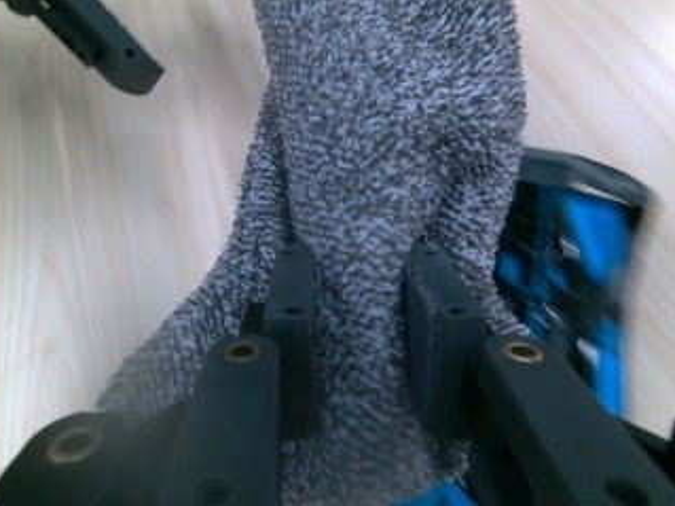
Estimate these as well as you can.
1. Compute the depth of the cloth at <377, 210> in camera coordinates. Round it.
8 cm
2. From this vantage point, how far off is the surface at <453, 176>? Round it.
9 cm
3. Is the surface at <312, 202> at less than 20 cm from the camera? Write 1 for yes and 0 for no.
1
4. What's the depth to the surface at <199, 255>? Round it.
20 cm
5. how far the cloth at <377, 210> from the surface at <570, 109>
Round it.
18 cm
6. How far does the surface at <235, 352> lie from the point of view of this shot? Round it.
6 cm
